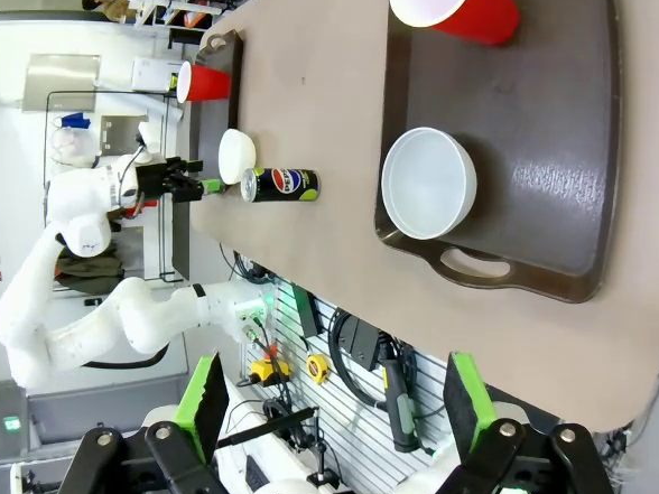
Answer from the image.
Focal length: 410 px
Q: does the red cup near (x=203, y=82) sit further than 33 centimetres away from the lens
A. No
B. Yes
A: B.
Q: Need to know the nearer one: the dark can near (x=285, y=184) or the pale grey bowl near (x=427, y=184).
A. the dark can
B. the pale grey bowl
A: B.
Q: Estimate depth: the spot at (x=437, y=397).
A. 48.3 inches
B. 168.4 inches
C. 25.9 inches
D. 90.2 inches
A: C.
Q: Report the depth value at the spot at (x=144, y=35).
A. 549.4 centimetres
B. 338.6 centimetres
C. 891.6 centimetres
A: B.
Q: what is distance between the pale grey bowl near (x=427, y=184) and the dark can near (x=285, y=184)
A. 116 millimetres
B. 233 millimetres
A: B.
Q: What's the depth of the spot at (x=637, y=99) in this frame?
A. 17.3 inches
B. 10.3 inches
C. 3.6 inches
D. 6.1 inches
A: B.
